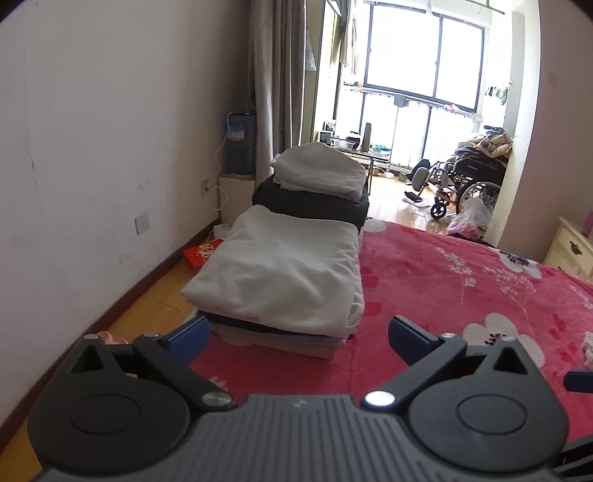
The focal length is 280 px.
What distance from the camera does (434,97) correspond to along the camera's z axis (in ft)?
9.30

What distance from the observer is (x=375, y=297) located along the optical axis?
1.932 ft

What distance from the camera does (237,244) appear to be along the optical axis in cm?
48.9

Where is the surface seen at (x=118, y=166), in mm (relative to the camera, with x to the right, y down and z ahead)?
(-720, -347, 896)

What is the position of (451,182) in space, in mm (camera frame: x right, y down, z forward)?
(1386, -645, 2201)

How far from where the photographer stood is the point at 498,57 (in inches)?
75.61

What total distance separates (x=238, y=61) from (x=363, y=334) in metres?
1.78

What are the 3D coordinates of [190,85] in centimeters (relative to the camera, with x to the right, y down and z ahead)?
(-55.6, -86.3, 115.4)

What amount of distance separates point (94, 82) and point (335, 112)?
238.9 cm

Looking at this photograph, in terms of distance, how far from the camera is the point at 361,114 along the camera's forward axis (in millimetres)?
3174

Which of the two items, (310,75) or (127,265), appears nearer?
(127,265)

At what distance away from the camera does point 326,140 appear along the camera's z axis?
215.6 cm

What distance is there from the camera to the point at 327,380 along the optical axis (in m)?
0.41

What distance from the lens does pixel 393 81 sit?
9.528 ft

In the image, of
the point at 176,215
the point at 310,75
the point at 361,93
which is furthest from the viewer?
the point at 361,93

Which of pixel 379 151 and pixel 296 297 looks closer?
pixel 296 297

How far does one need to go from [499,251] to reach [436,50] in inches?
128.42

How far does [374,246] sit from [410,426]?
28.95 inches

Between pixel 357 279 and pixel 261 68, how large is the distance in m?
1.49

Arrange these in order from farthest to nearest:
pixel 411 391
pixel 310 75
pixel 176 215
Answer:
pixel 310 75 > pixel 176 215 > pixel 411 391

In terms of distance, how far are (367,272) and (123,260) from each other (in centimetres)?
98.8

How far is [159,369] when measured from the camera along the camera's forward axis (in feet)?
0.22

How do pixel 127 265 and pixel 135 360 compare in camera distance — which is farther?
pixel 127 265
